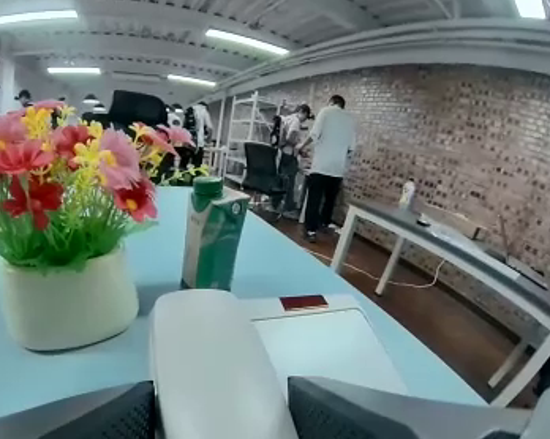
1. Compute the depth of the spot at (414, 158) in camera coordinates. Use centimetres. Answer in JSON.
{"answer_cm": 287.9}
2. What's the range from the camera to the handset @ (229, 381) in centimetres? Answer in JSON.
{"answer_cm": 8.2}
3. I'm wondering how far the handset @ (229, 381) is from the spot at (381, 70). Use centimetres. Answer in JSON.
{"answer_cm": 412.2}
4. Work out how far the spot at (237, 351) is from the spot at (87, 386). Use centimetres. Answer in JSON.
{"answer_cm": 13.1}
5. How far away from the viewer does the spot at (237, 351) sit in centimetres? Answer in JSON.
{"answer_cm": 9.3}
6. camera to the spot at (87, 386) longer than camera to the spot at (381, 70)? Answer in JSON.
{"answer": false}
7. Say the depth of the spot at (375, 283). Use centimetres. Answer in JSON.
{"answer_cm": 230.4}
